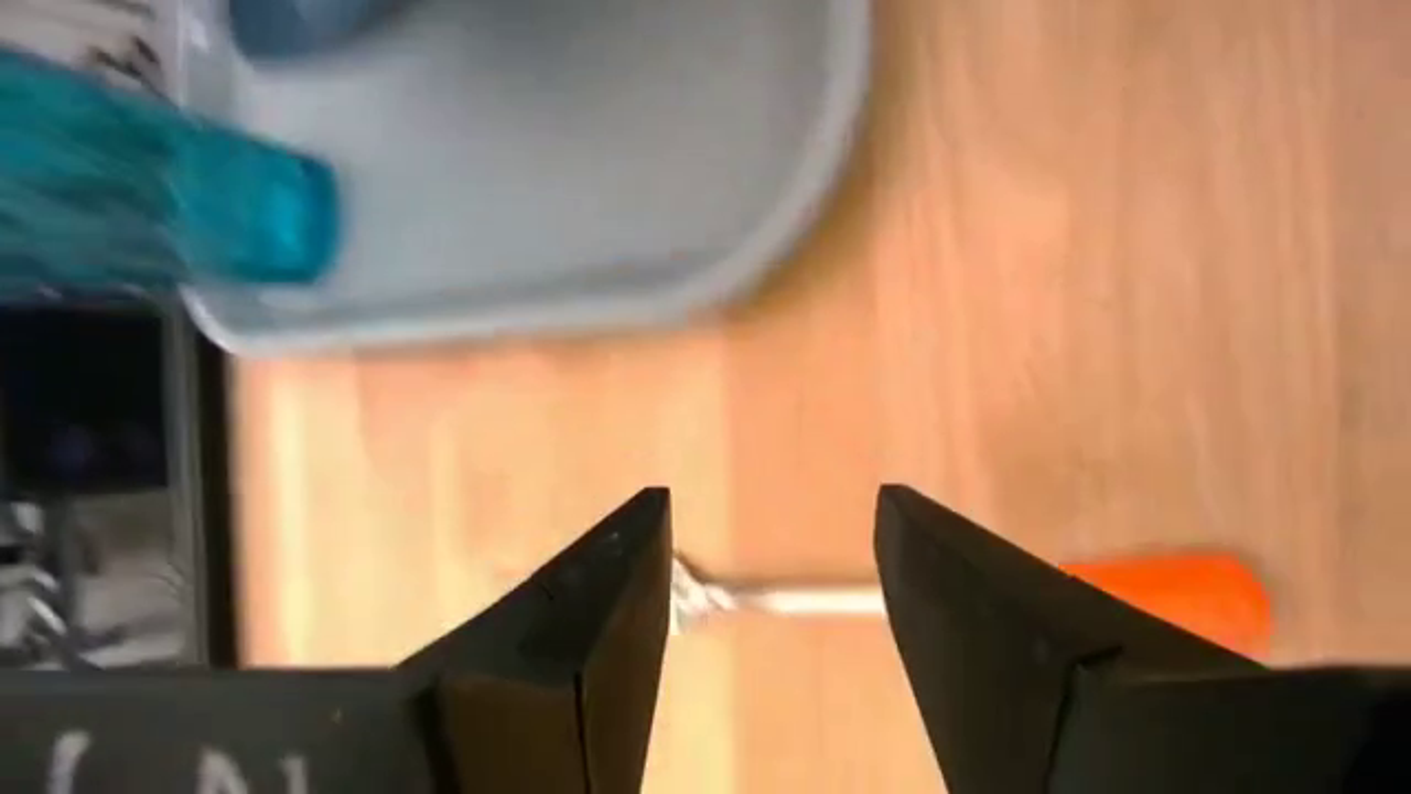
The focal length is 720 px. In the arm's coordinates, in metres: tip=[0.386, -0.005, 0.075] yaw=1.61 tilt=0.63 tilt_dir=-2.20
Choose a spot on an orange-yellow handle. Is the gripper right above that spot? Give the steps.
Orange-yellow handle: at (1198, 587)
Going straight down, the gripper lands at: (921, 483)
Offset right in the image: about 0.060 m
Offset up in the image: about -0.020 m
Image right, in the arm's axes = (cos(yaw), sin(yaw)) = (cos(1.61), sin(1.61)) = (-0.039, 0.999)
Image up, in the arm's axes = (-sin(yaw), cos(yaw)) = (-0.999, -0.039)
Move = offset right * image right + offset up * image up = 0.060 * (-0.039, 0.999) + (-0.020) * (-0.999, -0.039) = (0.018, 0.061) m
Target = tip + move = (0.386, -0.005) + (0.018, 0.061) = (0.404, 0.056) m
Distance to move = sqrt(0.018^2 + 0.061^2) = 0.064 m
Lined up (within 0.02 m)? 0.064 >= 0.02, so no
